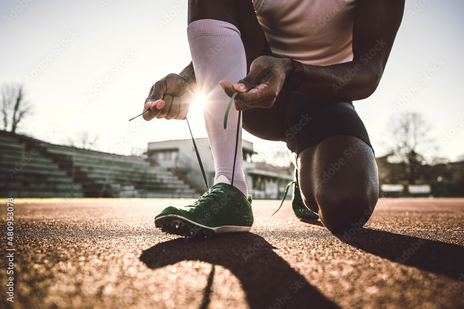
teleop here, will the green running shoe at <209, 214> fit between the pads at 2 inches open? no
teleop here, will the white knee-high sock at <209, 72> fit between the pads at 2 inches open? no
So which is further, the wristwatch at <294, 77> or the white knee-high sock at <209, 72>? the white knee-high sock
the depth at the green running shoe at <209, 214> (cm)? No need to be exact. 65 centimetres
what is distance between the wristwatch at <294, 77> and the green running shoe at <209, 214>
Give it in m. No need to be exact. 0.32 metres
